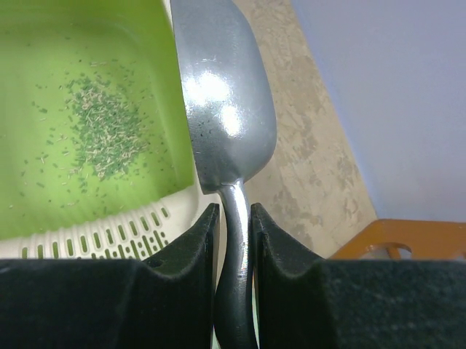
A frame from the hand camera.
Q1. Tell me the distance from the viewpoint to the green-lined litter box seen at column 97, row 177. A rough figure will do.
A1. 0.36 metres.

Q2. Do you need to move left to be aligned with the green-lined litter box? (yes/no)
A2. Yes.

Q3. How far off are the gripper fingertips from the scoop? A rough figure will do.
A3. 0.06 metres.

